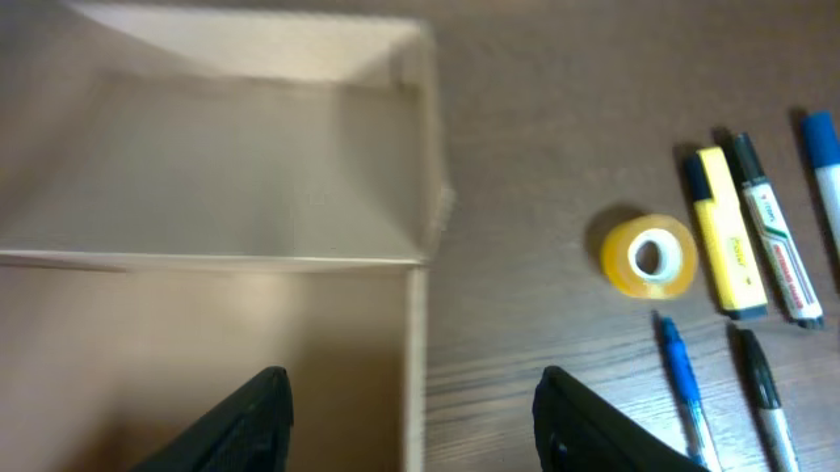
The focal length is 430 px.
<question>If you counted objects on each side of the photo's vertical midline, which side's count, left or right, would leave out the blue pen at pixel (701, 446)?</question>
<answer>left</answer>
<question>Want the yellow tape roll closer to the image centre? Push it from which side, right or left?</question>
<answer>right</answer>
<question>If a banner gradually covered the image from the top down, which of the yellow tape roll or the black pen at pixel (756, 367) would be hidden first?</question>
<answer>the yellow tape roll</answer>
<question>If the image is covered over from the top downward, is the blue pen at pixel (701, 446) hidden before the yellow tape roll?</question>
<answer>no</answer>
